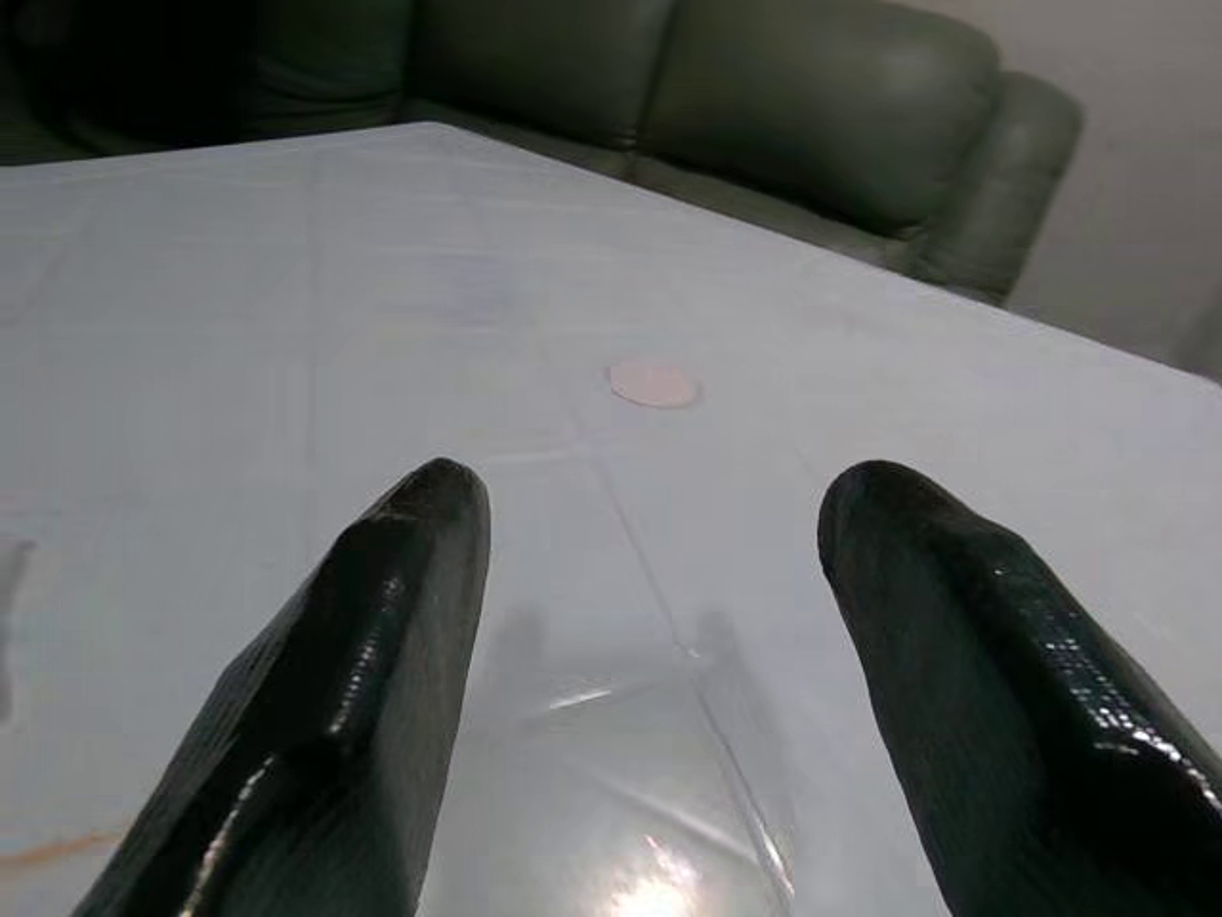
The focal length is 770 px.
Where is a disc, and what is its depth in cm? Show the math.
Pixel: (653, 383)
Endpoints: (608, 380), (700, 389)
Size in the image = √((700 - 608)² + (389 - 380)²) = 92 px
True size ≈ 4.8 cm
Distance from the camera = focal length × true size / size in the image = 770 × 4.8 / 92 = 40.2 cm
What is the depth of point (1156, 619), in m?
0.307
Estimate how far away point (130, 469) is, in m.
0.245
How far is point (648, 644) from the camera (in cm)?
23.2
